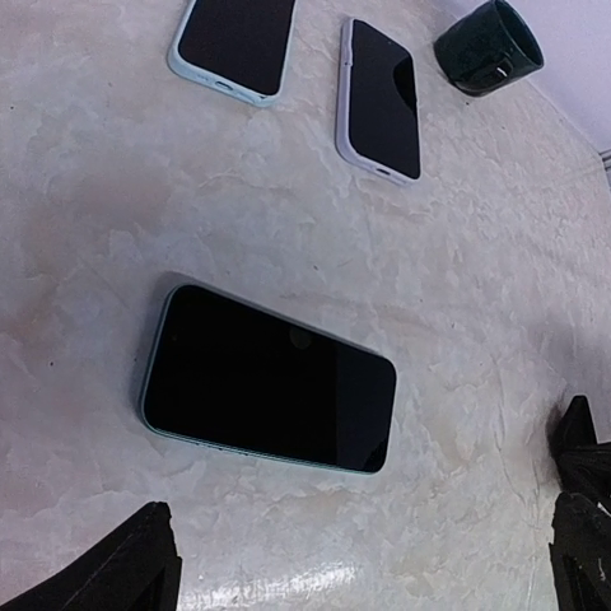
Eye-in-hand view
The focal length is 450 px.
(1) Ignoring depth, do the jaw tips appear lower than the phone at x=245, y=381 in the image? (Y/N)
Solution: Y
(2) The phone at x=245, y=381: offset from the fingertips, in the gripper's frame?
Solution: 55 mm left / 37 mm down / 110 mm forward
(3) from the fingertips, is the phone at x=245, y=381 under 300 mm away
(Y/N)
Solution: Y
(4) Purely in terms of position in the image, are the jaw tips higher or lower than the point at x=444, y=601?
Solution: higher
